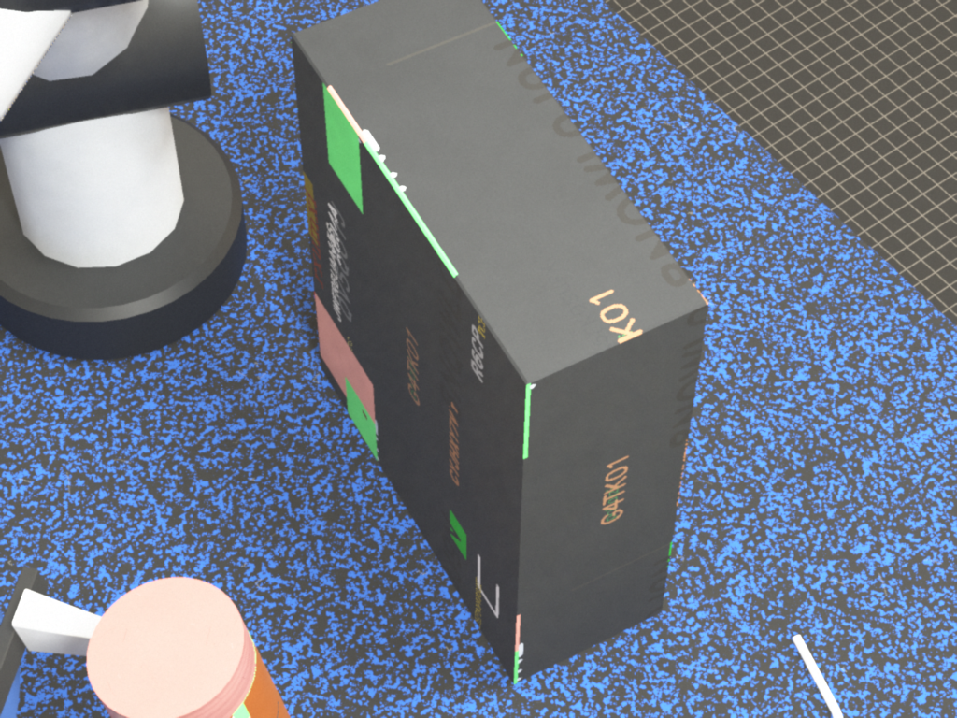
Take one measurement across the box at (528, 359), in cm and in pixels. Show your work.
Physical span ≈ 24.9 cm
Edge pixels: (323, 22), (665, 583)
Span in the image = sqrt((665 - 323)^2 + (583 - 22)^2) = 657 px
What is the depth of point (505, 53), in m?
0.755
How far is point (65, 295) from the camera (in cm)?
90.4
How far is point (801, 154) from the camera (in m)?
2.219
